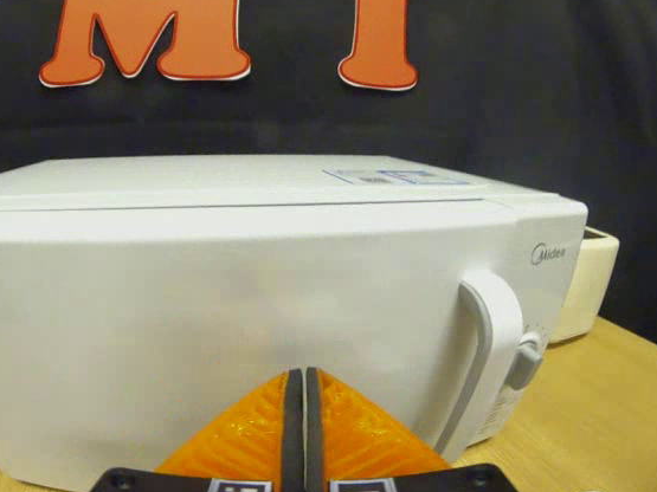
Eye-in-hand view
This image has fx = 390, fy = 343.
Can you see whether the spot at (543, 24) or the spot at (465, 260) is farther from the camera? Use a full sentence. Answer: Out of the spot at (543, 24) and the spot at (465, 260), the one further from the camera is the spot at (543, 24).
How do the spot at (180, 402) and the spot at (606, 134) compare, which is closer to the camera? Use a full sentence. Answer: Out of the spot at (180, 402) and the spot at (606, 134), closest to the camera is the spot at (180, 402).
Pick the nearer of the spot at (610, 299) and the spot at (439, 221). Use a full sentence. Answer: In the comparison between the spot at (610, 299) and the spot at (439, 221), the closer to the camera is the spot at (439, 221).
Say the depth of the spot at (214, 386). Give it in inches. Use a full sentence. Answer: The camera depth at the spot at (214, 386) is 5.9 inches.
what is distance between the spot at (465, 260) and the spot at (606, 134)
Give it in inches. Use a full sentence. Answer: The vector from the spot at (465, 260) to the spot at (606, 134) has a length of 28.0 inches.
